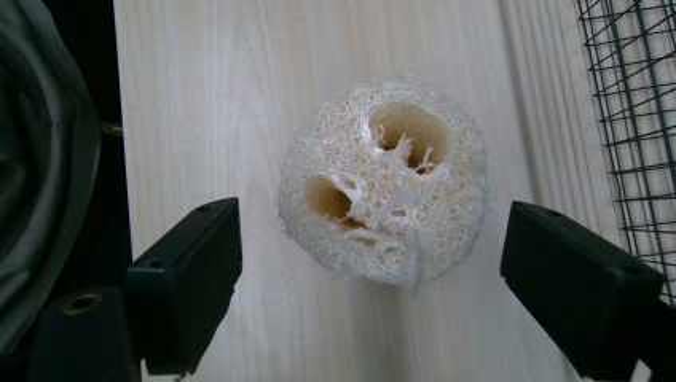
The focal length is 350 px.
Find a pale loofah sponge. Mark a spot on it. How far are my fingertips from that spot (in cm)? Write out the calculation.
Where the fingertips would meet: at (364, 211), depth ≈ 11.2 cm
Pale loofah sponge: at (381, 198), depth ≈ 9.7 cm
Forward = object depth - fingertip depth = 9.7 - 11.2 = -1.5 cm
Right of the fingertips ≈ 0.4 cm
Down from the fingertips ≈ -0.4 cm
Straight-line distance = √(forward² + right² + down²) = √((-1.5)² + 0.4² + (-0.4)²) = 1.6 cm
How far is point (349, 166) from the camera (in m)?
0.100
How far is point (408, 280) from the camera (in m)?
0.087
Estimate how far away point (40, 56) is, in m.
0.268
